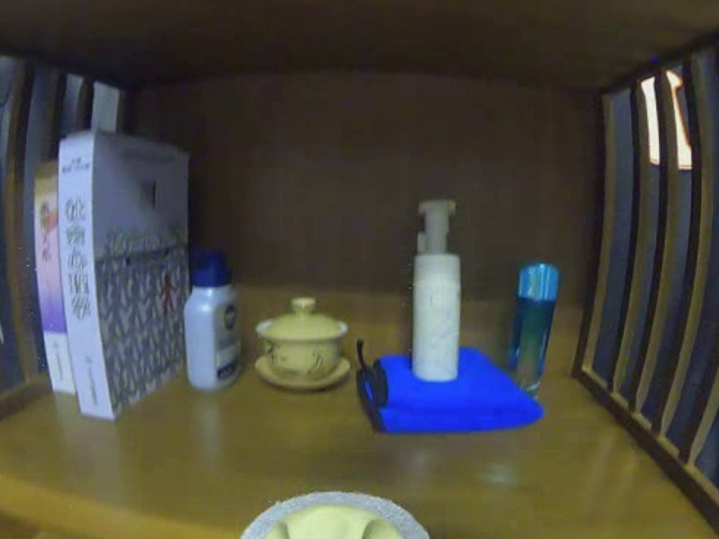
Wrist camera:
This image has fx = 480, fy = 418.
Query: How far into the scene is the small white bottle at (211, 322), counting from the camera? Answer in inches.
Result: 15.3 inches.
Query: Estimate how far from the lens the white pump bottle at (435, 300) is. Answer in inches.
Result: 16.9 inches.
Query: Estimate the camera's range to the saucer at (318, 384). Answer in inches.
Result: 16.0 inches.
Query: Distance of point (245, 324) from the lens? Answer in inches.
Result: 20.7 inches.
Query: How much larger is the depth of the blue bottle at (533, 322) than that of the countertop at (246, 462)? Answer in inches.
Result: 5.1 inches.
